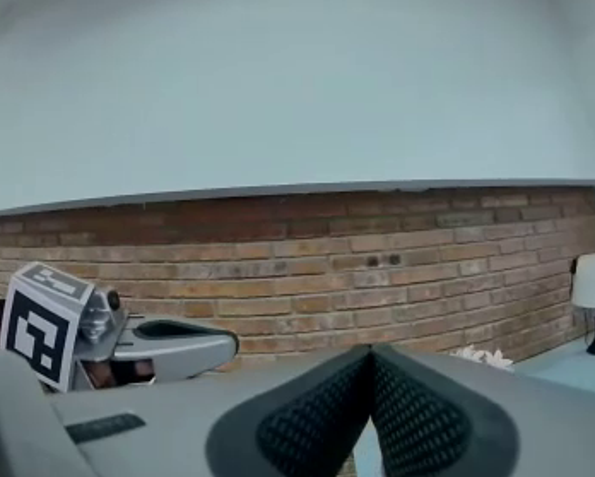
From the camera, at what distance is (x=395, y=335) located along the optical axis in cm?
74.0

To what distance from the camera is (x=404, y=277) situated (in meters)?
0.75

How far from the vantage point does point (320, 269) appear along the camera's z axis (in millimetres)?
790

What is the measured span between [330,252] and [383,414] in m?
0.71

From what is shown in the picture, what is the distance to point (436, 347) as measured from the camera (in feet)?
2.35

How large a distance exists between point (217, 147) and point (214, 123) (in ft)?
0.26

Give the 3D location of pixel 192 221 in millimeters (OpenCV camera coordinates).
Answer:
(-340, -50, 849)

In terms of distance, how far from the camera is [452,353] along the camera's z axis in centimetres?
70.6

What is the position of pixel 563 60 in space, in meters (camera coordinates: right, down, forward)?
(1.140, -0.807, 0.581)

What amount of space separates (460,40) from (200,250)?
1.18 metres

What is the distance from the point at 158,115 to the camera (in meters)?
0.75

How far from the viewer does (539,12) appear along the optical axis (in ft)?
1.99

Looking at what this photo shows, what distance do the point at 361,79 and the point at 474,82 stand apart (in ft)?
1.33

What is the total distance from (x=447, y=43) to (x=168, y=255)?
120.7cm

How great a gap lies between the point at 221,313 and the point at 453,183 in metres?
0.82

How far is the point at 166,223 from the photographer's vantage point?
2.821ft

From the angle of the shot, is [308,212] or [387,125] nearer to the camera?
[387,125]

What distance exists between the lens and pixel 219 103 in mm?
726

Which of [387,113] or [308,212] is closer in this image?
[387,113]

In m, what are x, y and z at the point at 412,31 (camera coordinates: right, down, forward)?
(0.363, -0.737, 0.674)
